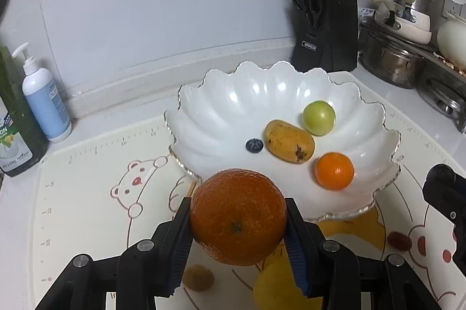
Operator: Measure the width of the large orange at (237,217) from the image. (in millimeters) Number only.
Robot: 42
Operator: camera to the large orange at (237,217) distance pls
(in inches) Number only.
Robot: 3.4
